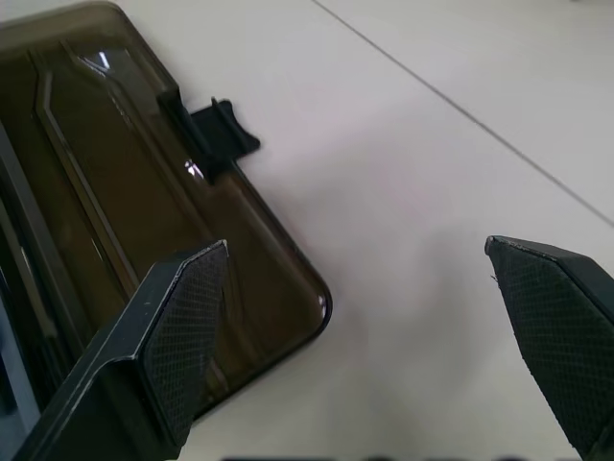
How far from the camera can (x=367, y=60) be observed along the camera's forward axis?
8.95 inches

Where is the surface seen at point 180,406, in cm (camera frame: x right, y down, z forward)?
(-2.3, 3.3, 6.9)

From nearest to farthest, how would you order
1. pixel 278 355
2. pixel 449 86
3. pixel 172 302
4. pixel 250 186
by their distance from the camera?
pixel 172 302 → pixel 278 355 → pixel 250 186 → pixel 449 86

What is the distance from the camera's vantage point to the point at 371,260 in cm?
15.1

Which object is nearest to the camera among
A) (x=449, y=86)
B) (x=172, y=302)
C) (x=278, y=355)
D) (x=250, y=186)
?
(x=172, y=302)

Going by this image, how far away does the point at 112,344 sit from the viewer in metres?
0.06

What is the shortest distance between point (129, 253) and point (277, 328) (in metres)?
0.07

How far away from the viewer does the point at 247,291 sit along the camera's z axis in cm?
14.2

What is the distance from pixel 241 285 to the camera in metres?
0.14

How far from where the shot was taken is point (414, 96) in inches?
8.42

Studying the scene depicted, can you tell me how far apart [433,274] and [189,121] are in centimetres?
13.0

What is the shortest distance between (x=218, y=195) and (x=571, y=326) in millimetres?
132

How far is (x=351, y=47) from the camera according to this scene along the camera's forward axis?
0.23 m

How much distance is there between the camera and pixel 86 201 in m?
0.16

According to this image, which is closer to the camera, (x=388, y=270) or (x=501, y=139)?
(x=388, y=270)

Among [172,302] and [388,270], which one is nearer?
[172,302]

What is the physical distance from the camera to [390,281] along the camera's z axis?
0.15m

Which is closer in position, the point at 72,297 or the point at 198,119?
the point at 72,297

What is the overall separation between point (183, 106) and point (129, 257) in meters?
0.08

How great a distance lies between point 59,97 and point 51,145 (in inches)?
1.26

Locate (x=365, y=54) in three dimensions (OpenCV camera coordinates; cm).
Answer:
(3.7, -10.6, 23.1)

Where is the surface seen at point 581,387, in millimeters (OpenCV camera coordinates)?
(49, 28, 67)

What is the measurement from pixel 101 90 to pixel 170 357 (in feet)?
0.58
